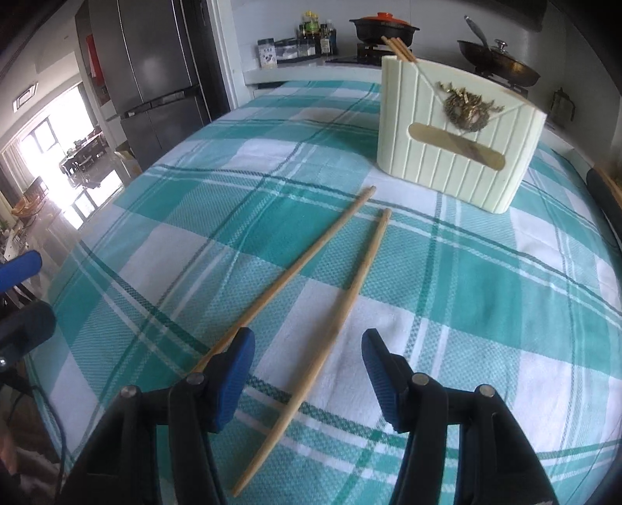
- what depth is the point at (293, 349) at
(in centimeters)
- 13.6 centimeters
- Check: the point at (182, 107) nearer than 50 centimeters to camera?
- nope
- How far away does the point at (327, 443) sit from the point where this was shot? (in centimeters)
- 10.1 centimeters
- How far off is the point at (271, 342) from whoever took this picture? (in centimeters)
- 14.0 centimeters
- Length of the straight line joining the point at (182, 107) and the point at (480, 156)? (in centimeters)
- 99.9 centimeters
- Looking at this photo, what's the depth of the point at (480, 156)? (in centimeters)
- 15.4 centimeters
